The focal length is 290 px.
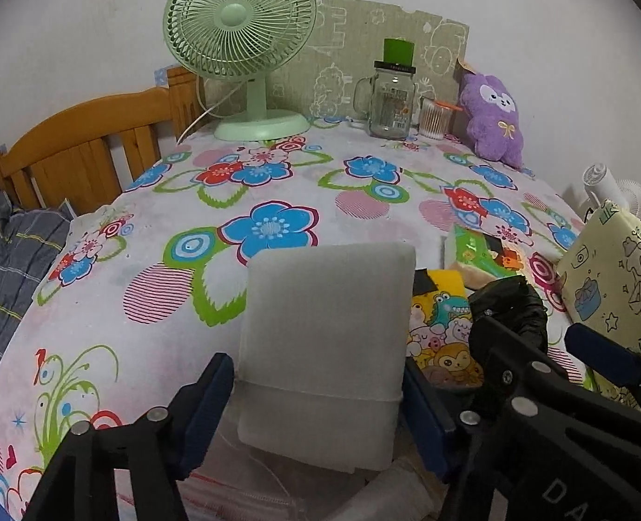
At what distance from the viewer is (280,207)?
26.9cm

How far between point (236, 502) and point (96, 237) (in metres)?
0.27

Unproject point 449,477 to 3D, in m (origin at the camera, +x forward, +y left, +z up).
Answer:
(0.053, -0.035, -0.055)

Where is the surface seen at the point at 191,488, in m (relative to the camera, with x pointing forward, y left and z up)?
(0.090, 0.059, -0.104)

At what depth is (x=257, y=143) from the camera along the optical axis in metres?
0.42

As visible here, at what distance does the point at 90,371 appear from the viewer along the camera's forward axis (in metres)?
0.13

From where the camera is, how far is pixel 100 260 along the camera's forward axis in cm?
20.4

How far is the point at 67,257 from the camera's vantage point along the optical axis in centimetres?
20.5

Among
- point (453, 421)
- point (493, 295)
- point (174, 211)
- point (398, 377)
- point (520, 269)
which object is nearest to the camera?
point (453, 421)

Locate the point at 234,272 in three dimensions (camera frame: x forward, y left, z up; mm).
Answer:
(200, 62, -8)

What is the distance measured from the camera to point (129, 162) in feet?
1.94

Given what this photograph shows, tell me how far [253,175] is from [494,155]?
1.473 ft

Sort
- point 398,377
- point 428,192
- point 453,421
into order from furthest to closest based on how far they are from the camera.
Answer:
point 428,192 → point 398,377 → point 453,421

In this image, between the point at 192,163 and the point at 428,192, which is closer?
the point at 428,192

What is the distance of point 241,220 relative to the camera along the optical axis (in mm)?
251

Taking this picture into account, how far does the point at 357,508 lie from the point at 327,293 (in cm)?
9.5

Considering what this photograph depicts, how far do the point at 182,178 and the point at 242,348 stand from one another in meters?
0.29

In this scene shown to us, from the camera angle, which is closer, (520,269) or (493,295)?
(493,295)

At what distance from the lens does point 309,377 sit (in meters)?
0.10

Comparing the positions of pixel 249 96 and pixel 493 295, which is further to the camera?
pixel 249 96

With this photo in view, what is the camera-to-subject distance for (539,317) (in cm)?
11.3

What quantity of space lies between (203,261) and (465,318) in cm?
18.6

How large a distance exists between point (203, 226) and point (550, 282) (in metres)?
0.33
